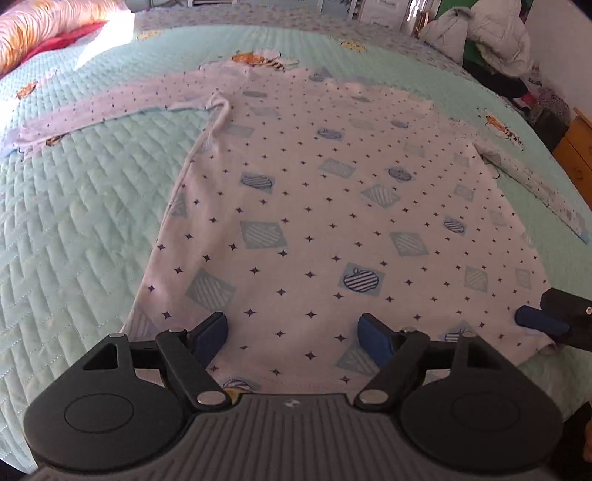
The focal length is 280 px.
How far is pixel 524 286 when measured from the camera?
193 mm

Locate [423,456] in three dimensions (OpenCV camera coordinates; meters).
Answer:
(0.027, 0.041, 0.039)

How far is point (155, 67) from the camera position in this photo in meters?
0.36

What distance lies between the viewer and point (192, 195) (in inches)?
7.73

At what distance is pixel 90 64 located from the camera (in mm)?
393

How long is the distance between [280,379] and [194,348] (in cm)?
5.2

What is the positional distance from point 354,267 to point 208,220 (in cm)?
10.4

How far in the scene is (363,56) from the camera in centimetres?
54.0

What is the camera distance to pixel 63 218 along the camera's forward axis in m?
0.17

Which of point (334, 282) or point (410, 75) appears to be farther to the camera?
point (410, 75)

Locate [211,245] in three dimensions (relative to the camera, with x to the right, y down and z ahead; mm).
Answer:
(-52, -3, 173)

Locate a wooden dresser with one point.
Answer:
[577, 151]

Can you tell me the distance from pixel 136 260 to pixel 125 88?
32.1cm

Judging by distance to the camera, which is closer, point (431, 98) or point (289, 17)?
point (431, 98)

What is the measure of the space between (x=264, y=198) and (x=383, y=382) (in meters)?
0.16

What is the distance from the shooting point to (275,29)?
607 millimetres

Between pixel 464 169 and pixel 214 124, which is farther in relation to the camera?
pixel 464 169

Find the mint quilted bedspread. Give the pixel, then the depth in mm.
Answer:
[81, 221], 170 mm

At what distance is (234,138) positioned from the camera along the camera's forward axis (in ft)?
0.80
